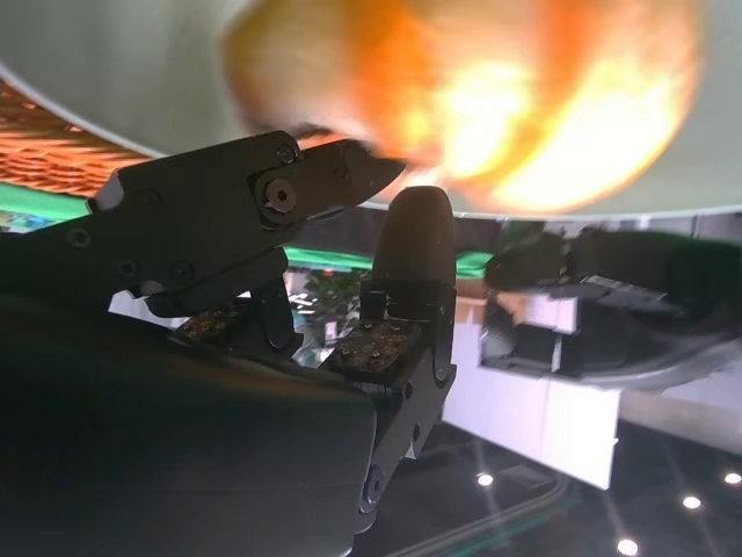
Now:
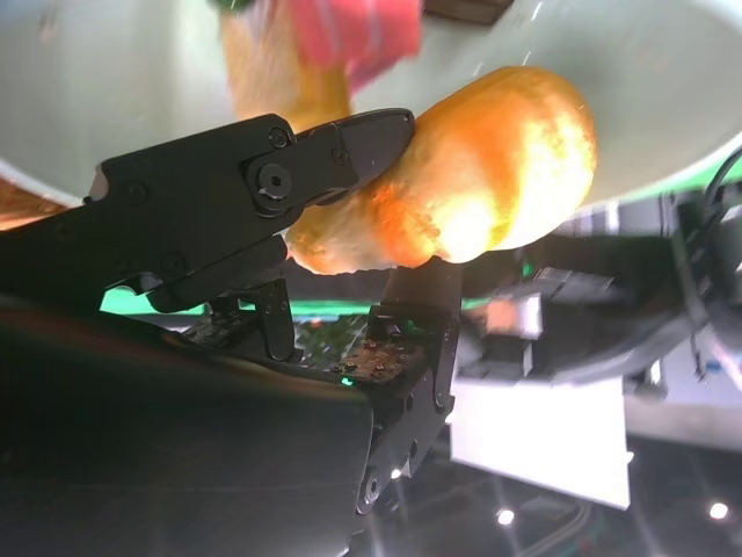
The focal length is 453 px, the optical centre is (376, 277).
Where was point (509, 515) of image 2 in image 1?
[489, 478]
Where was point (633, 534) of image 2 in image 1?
[602, 514]
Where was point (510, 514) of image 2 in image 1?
[490, 477]
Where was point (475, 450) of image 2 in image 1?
[466, 416]
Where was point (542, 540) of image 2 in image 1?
[516, 505]
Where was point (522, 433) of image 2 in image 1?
[515, 405]
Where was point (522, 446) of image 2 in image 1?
[513, 417]
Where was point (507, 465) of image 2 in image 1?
[495, 433]
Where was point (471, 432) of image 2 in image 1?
[465, 397]
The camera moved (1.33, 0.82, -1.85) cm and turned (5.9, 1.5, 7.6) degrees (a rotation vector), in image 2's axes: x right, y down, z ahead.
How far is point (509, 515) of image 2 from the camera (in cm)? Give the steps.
In image 1: (489, 478)
Lens distortion: small
Without the rotation = (489, 478) rotated by (-5.9, -1.5, -7.6) degrees = (512, 518)
Shift in x = 512 − 509 = 3 px, too small to triangulate
Depth by eye ≈ 367.4 cm
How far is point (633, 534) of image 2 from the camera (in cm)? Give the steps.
In image 1: (602, 514)
Lens distortion: small
Without the rotation = (602, 514) rotated by (-5.9, -1.5, -7.6) degrees = (634, 539)
Shift in y = 539 − 534 = 5 px, too small to triangulate
Depth by eye ≈ 321.2 cm
